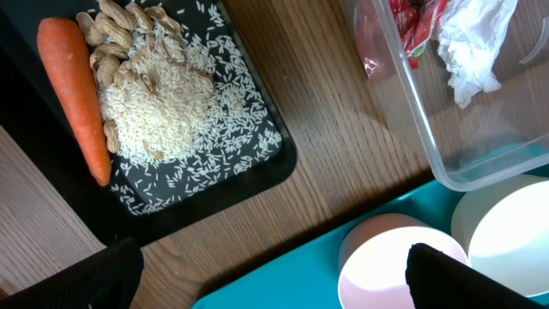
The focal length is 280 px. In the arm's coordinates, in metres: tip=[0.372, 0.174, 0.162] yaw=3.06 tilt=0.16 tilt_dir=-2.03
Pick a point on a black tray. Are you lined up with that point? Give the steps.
Black tray: at (267, 163)
Where the gripper would land: (264, 137)
Offset right in the picture ≈ 0.002 m
Offset up in the picture ≈ -0.025 m
Picture right, in the arm's axes = (cos(yaw), sin(yaw)) = (cos(3.06), sin(3.06)) = (-0.997, 0.082)
Picture up, in the arm's axes = (-sin(yaw), cos(yaw)) = (-0.082, -0.997)
Move = offset right · picture right + offset up · picture up = 0.002 · (-0.997, 0.082) + (-0.025) · (-0.082, -0.997) = (0.000, 0.025) m
Goal = tip + move = (0.372, 0.174) + (0.000, 0.025) = (0.372, 0.199) m
Distance to move = √(0.000² + 0.025²) = 0.025 m
Lined up (within 0.02 m)? 0.025 ≥ 0.02, so no
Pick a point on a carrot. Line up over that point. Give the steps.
Carrot: at (76, 94)
Where the gripper would land: (264, 137)
Offset right in the picture ≈ -0.144 m
Offset up in the picture ≈ 0.040 m
Picture right, in the arm's axes = (cos(yaw), sin(yaw)) = (cos(3.06), sin(3.06)) = (-0.997, 0.082)
Picture up, in the arm's axes = (-sin(yaw), cos(yaw)) = (-0.082, -0.997)
Move = offset right · picture right + offset up · picture up = -0.144 · (-0.997, 0.082) + 0.040 · (-0.082, -0.997) = (0.140, -0.052) m
Goal = tip + move = (0.372, 0.174) + (0.140, -0.052) = (0.512, 0.122) m
Distance to move = √(0.140² + (-0.052)²) = 0.149 m
Lined up already (within 0.02 m)? 0.149 ≥ 0.02, so no
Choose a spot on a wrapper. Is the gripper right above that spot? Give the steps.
Wrapper: at (412, 25)
Where the gripper would land: (264, 137)
Offset right in the picture ≈ 0.111 m
Offset up in the picture ≈ 0.091 m
Picture right, in the arm's axes = (cos(yaw), sin(yaw)) = (cos(3.06), sin(3.06)) = (-0.997, 0.082)
Picture up, in the arm's axes = (-sin(yaw), cos(yaw)) = (-0.082, -0.997)
Move = offset right · picture right + offset up · picture up = 0.111 · (-0.997, 0.082) + 0.091 · (-0.082, -0.997) = (-0.118, -0.082) m
Goal = tip + move = (0.372, 0.174) + (-0.118, -0.082) = (0.254, 0.092) m
Distance to move = √((-0.118)² + (-0.082)²) = 0.144 m
Lined up (within 0.02 m)? 0.144 ≥ 0.02, so no
